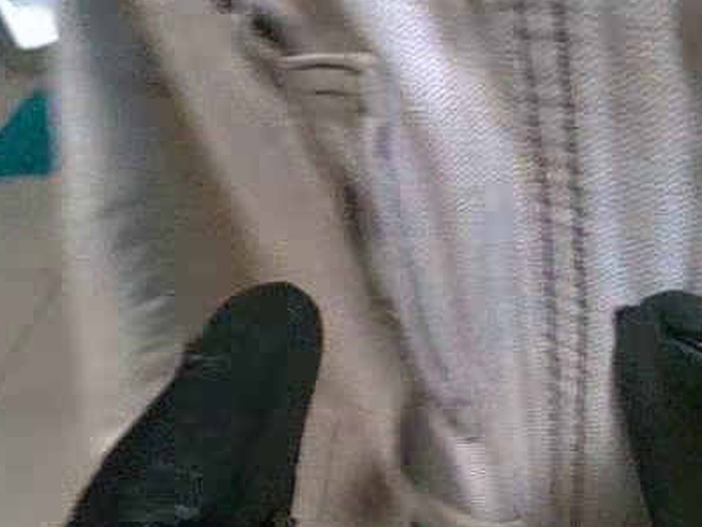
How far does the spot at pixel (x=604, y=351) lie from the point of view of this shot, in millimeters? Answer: 104 millimeters
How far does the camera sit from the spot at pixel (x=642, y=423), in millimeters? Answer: 83 millimeters
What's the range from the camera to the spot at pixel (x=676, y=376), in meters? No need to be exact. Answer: 0.08 meters
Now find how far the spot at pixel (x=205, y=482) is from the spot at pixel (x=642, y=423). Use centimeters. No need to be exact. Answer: 5 centimeters
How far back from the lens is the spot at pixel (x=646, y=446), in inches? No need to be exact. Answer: 3 inches
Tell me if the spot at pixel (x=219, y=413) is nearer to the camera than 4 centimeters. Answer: No
